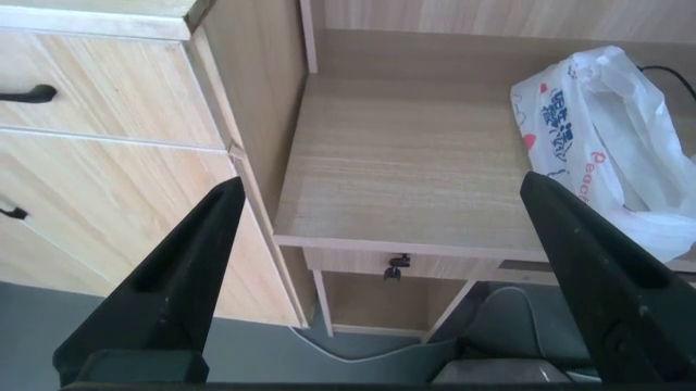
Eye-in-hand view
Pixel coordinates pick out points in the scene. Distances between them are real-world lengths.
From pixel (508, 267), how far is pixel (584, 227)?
19.3 inches
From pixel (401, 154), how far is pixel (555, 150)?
8.1 inches
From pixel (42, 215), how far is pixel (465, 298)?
42.7 inches
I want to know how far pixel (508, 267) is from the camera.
21.5 inches
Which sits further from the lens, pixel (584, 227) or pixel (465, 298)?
pixel (465, 298)
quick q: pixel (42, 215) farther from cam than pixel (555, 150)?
yes
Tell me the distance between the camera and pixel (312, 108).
23.5 inches
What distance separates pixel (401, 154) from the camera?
21.3 inches
